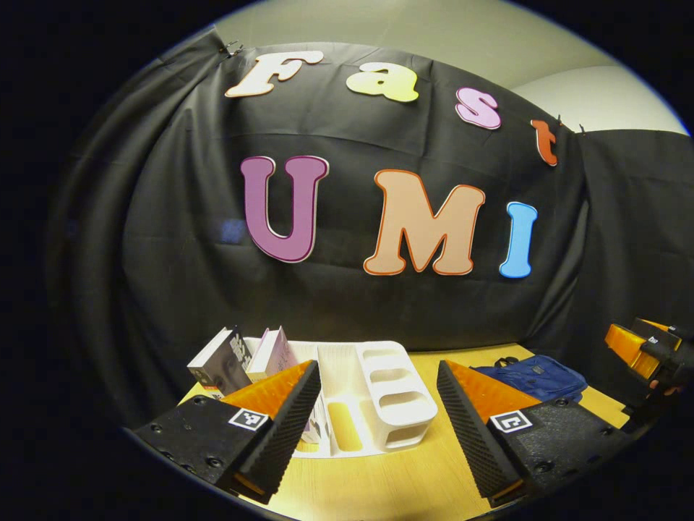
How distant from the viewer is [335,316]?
0.631m

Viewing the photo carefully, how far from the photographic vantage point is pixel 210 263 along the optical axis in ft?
1.885

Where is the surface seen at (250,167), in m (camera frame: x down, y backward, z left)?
(-0.266, -0.514, 0.255)

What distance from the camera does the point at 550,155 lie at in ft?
1.667

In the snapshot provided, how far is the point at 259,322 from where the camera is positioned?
63.1 centimetres

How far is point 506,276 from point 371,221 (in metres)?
0.484

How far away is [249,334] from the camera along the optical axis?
63.9 centimetres

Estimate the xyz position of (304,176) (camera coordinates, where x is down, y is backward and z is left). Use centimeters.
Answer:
(-22.7, -51.6, 10.7)

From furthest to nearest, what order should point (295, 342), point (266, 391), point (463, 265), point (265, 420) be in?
point (463, 265)
point (295, 342)
point (266, 391)
point (265, 420)

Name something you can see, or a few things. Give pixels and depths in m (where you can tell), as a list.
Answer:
- counter (390, 485)
- dark book (220, 359)
- white bookshelf (382, 362): 0.398 m

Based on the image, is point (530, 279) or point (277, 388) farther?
point (530, 279)

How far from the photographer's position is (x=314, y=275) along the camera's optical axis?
59.6cm

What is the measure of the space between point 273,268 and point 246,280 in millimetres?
92

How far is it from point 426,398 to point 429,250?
0.411m

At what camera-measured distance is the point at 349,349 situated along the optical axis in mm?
436

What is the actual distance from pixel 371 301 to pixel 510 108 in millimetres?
911

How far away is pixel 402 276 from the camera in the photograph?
607 mm

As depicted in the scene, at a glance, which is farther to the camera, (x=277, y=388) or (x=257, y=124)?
(x=257, y=124)
